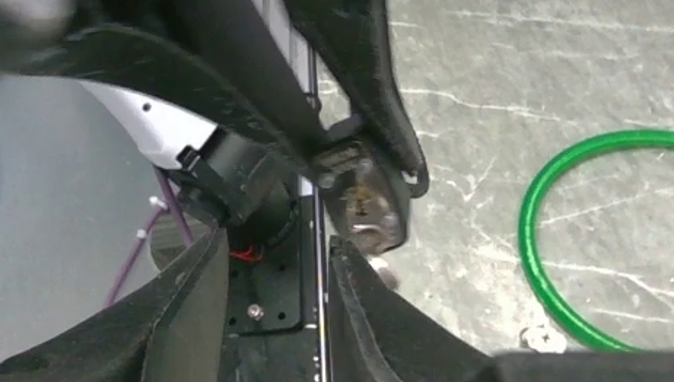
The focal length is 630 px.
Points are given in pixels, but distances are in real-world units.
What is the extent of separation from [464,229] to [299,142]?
0.349 meters

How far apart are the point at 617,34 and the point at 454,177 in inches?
7.74

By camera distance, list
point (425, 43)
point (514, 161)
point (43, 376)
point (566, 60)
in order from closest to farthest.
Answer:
point (43, 376)
point (514, 161)
point (566, 60)
point (425, 43)

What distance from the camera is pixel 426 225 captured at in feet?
1.680

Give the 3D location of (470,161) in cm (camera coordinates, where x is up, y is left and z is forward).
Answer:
(2.5, -10.9, 53.1)

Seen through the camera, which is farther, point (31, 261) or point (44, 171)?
point (44, 171)

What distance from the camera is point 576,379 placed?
34 mm

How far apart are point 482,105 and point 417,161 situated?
0.384 meters

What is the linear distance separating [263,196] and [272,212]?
2.11 inches

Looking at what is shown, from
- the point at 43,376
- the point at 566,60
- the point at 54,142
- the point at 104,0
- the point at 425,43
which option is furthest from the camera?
the point at 54,142

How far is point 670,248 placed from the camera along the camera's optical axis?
46.3 cm

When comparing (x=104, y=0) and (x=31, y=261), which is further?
(x=31, y=261)

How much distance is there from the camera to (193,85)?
139 millimetres

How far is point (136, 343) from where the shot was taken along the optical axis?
0.266 feet

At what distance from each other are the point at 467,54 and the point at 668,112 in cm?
17.2

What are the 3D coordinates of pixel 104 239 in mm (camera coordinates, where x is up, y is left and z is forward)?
(-44, 214, 569)

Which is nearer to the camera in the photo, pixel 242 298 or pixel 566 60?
pixel 242 298

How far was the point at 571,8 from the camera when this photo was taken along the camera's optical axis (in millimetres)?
584

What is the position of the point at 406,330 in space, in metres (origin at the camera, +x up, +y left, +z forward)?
(-0.019, -0.009, 0.089)

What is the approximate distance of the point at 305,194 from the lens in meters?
0.532

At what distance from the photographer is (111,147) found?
62.1cm

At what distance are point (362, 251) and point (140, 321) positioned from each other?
89 mm

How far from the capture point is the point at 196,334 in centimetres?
10.7
